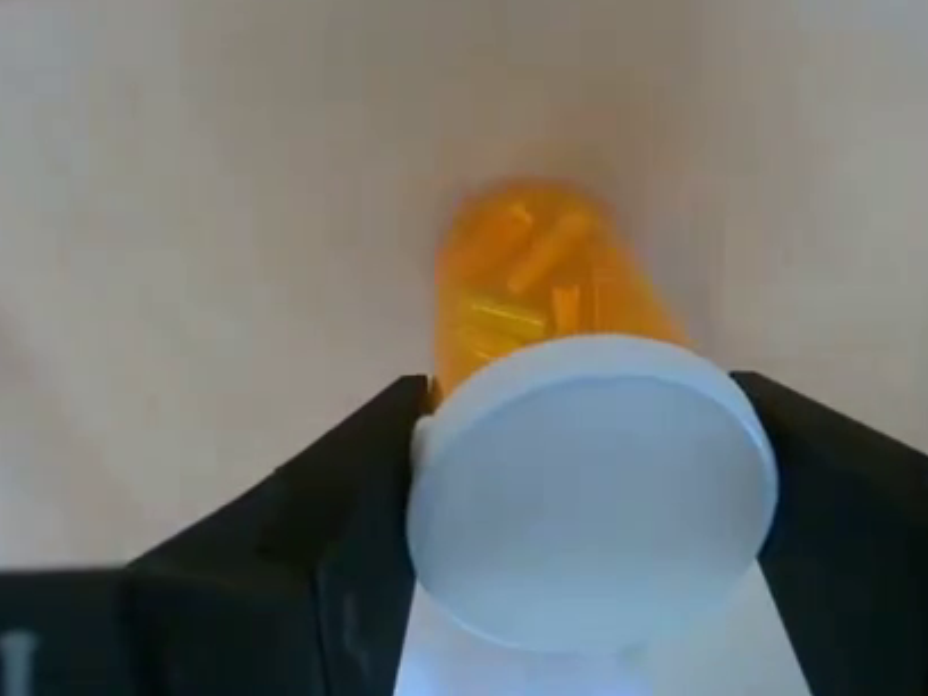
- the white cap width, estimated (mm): 41
